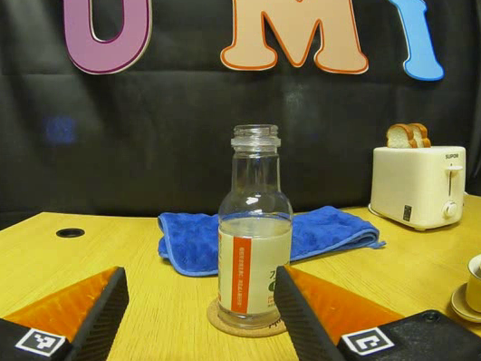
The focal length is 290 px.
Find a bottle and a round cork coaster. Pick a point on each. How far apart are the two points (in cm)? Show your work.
Bottle: pixel (256, 214), depth ≈ 19.1 cm
Round cork coaster: pixel (224, 327), depth ≈ 19.7 cm
Difference across the image ≈ 12.0 cm
Depth difference = 19.7 − 19.1 = 0.6 cm
Straight-line distance = √(difference across the image² + depth difference²) = √(12.0² + 0.6²) = 12.0 cm
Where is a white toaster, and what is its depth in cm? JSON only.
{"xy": [417, 173], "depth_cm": 39.6}
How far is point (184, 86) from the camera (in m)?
0.554
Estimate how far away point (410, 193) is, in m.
0.408
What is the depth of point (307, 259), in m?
0.336
